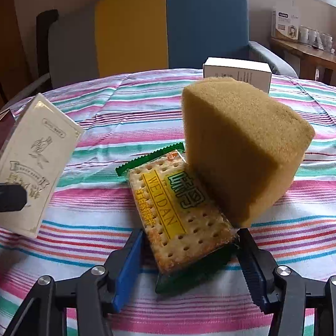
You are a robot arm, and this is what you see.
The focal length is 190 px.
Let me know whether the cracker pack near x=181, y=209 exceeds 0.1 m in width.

nope

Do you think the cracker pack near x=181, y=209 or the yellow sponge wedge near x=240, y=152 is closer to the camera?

Of the cracker pack near x=181, y=209 and the yellow sponge wedge near x=240, y=152, the shallower in depth is the yellow sponge wedge.

